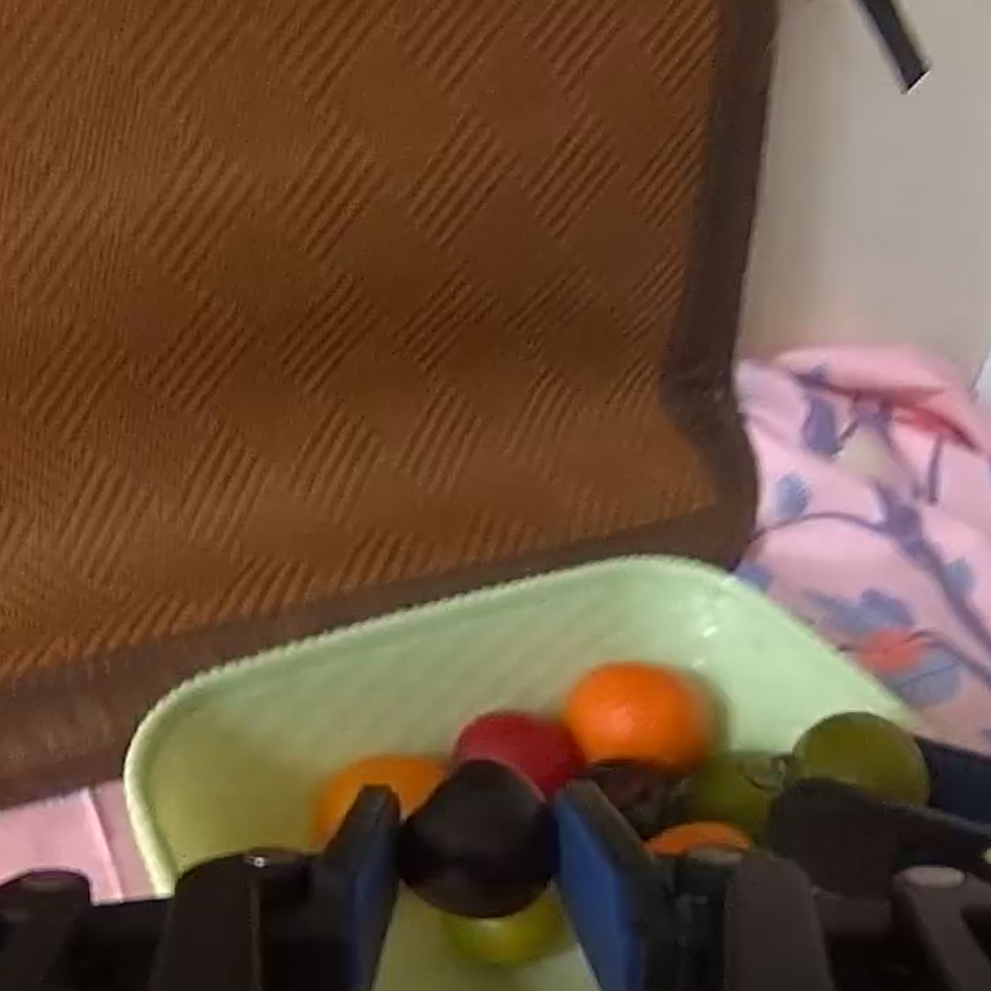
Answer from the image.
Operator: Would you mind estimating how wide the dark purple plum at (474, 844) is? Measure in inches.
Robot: 0.9in
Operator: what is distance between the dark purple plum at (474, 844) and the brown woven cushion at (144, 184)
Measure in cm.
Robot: 20.3cm
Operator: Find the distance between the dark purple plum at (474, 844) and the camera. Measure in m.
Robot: 0.141m
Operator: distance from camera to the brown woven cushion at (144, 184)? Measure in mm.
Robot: 249mm
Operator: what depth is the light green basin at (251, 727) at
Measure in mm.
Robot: 220mm
